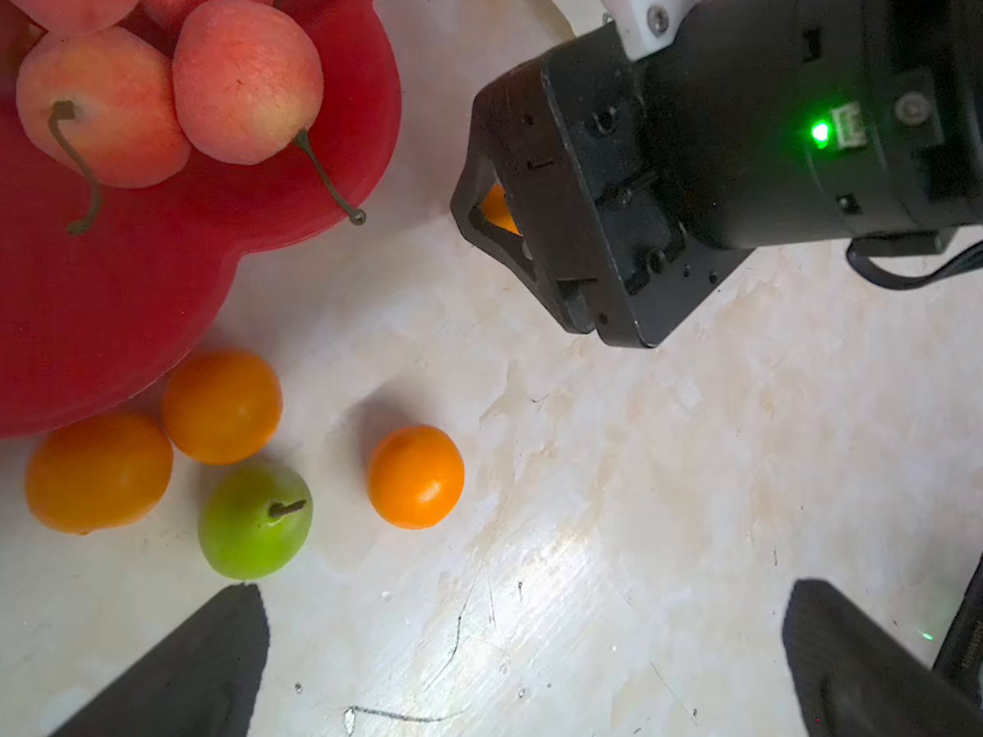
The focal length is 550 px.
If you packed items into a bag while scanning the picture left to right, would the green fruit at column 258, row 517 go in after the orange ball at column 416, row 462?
no
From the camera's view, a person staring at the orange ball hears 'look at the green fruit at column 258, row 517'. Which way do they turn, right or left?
left
